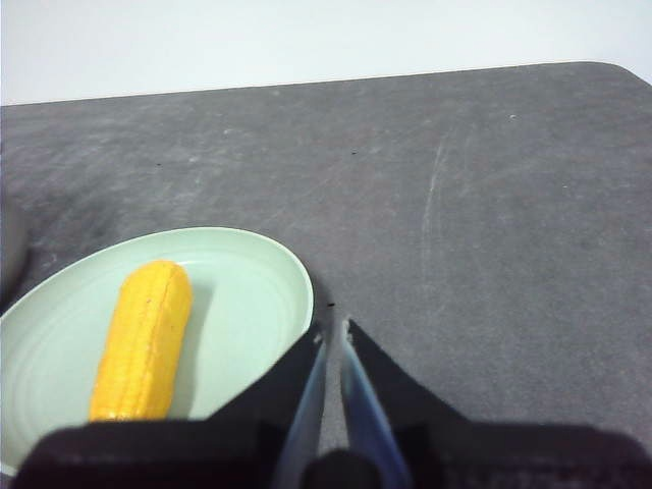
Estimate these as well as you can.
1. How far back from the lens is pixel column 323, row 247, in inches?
14.6 inches
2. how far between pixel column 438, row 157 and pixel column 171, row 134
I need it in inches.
14.1 inches
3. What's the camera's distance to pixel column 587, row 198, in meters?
0.392 meters
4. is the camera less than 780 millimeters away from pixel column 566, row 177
Yes
